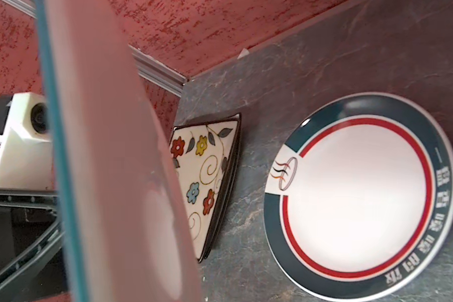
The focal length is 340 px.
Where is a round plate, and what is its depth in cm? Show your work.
Pixel: (363, 172)
Edge pixels: (360, 94), (360, 301)
Apparent size = 301 − 94 = 207 px
Physical size ≈ 19.7 cm
Distance from the camera = focal length × physical size / apparent size = 340 × 19.7 / 207 = 32.4 cm
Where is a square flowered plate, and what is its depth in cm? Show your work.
Pixel: (204, 145)
Edge pixels: (205, 123), (205, 257)
Apparent size = 257 − 123 = 134 px
Physical size ≈ 21.6 cm
Distance from the camera = focal length × physical size / apparent size = 340 × 21.6 / 134 = 54.8 cm
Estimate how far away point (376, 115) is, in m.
0.34
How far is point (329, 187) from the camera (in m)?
0.37
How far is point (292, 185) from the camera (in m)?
0.41
